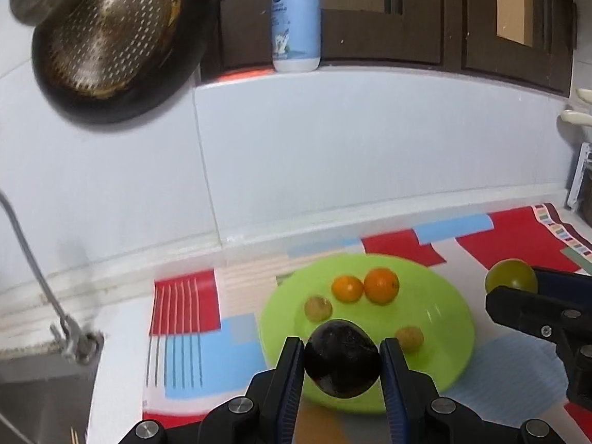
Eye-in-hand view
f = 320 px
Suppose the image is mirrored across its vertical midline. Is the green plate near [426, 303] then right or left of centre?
Left
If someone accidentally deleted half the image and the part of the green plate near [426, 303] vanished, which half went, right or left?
Right
